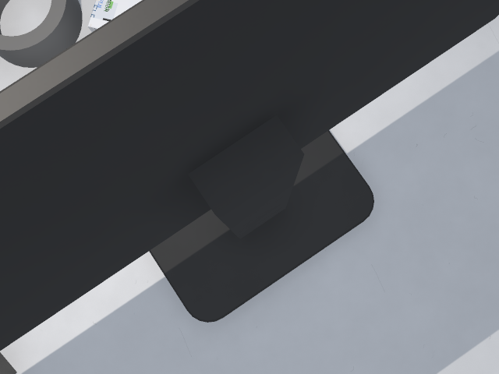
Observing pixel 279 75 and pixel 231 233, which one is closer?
pixel 279 75

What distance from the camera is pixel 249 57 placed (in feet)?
0.61

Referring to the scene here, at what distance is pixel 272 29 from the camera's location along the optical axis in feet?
0.58

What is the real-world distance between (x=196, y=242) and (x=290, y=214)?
98 mm

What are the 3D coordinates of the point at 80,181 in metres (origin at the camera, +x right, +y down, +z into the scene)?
(-0.061, -0.002, 0.195)

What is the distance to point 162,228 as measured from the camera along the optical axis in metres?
0.38

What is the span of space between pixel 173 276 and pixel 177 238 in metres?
0.04

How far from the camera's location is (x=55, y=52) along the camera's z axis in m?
0.57

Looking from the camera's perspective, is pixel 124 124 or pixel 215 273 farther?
pixel 215 273

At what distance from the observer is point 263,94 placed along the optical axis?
238mm

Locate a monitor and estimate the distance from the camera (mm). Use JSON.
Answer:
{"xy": [207, 122], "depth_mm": 224}

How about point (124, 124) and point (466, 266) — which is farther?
point (466, 266)

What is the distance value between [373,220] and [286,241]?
9.2 centimetres

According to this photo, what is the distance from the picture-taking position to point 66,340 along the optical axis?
21.34 inches

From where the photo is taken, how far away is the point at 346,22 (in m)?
0.22

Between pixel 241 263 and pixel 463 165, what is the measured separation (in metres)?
0.25

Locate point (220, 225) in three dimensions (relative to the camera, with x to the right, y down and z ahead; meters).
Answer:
(-0.029, 0.039, 0.544)

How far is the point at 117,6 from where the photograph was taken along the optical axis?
20.82 inches
